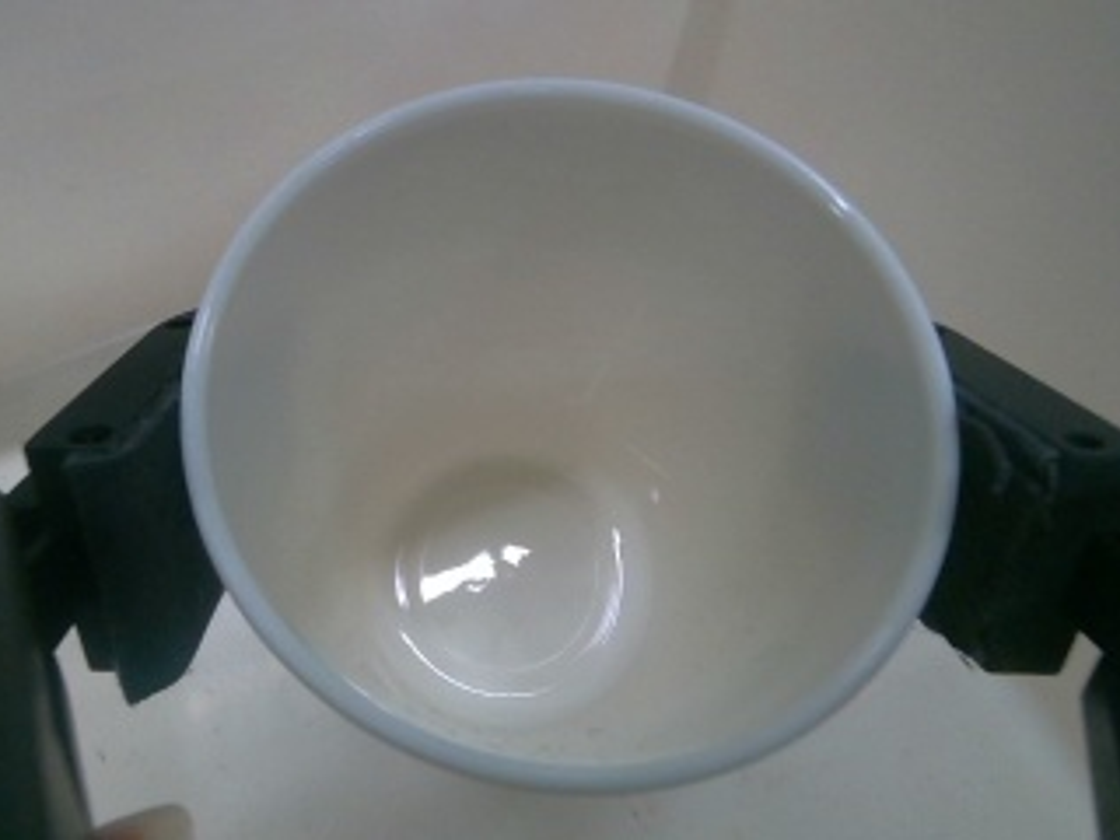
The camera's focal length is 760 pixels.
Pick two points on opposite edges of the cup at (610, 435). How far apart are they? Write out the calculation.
Real size ≈ 8.1 cm
Edge pixels: (183, 435), (953, 435)
Size in pixels = 953 − 183 = 770 px
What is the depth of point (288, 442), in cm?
9.7
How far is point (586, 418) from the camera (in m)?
0.14
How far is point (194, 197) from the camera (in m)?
0.16
